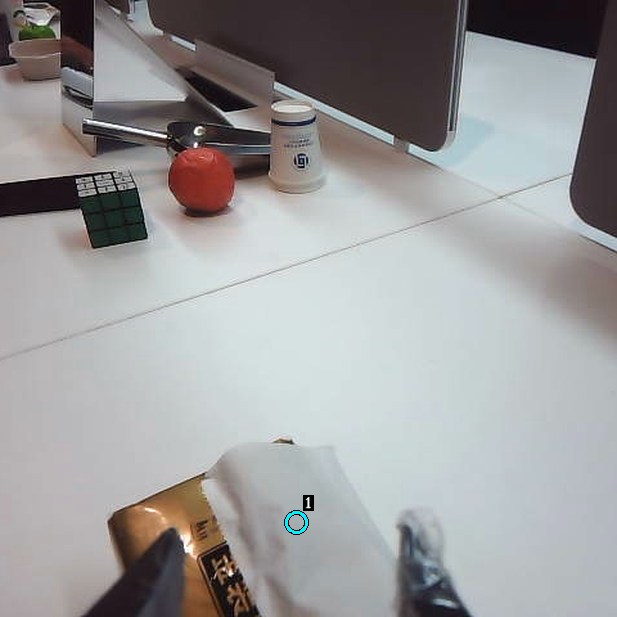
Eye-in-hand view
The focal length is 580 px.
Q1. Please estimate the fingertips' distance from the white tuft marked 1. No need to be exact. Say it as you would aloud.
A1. Seven inches

